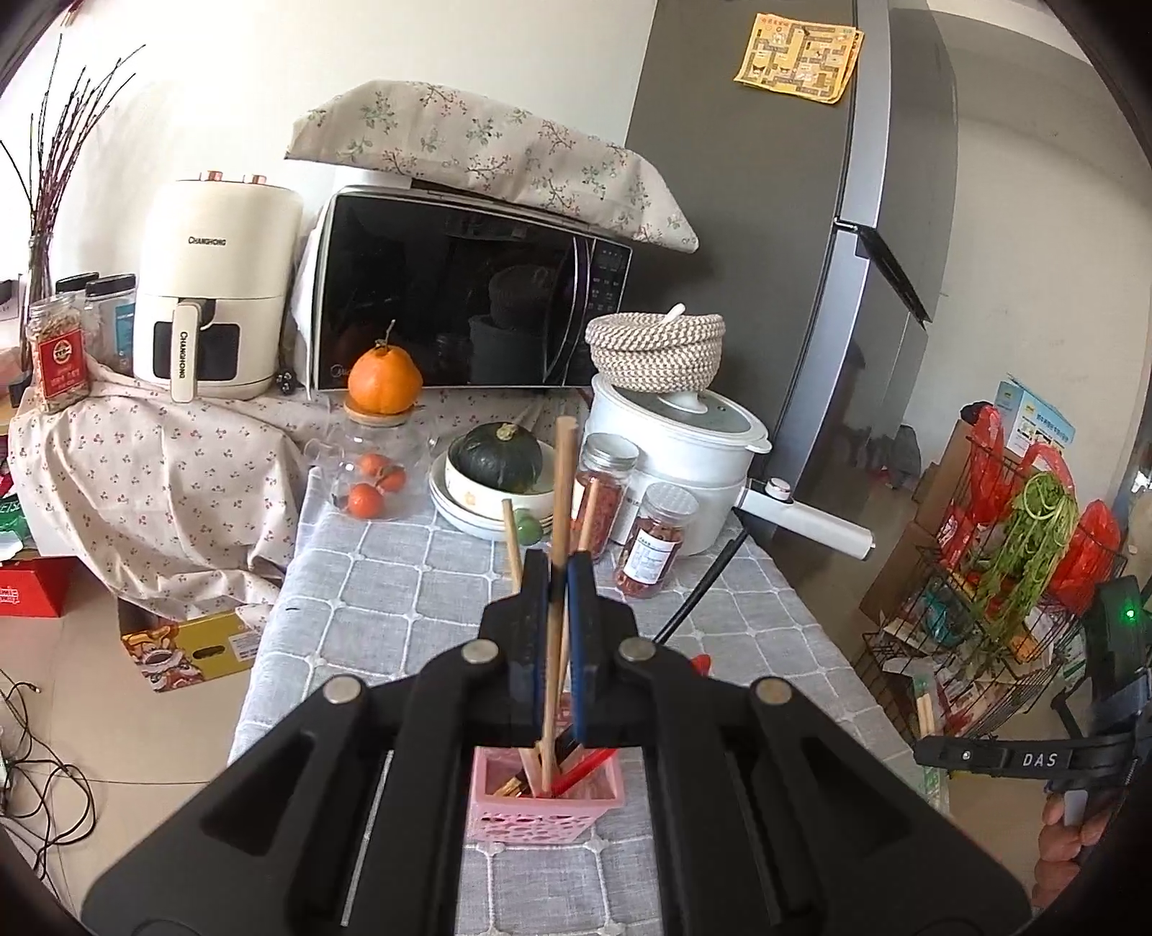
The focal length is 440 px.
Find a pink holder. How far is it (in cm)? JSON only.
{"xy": [522, 820], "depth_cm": 17.8}
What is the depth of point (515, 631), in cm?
8.5
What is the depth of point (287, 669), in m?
0.27
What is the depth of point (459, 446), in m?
0.51
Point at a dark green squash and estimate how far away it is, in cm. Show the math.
Position in the image: (497, 456)
Edge pixels: (457, 440), (541, 468)
Size in pixels = √((541 − 457)² + (468 − 440)²) = 89 px
Real size ≈ 10.3 cm
Distance = focal length × real size ÷ size in pixels = 440 × 10.3 ÷ 89 = 50.9 cm
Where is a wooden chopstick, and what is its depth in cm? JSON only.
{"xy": [566, 427], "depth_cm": 13.6}
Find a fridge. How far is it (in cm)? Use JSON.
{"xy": [818, 212], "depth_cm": 52.6}
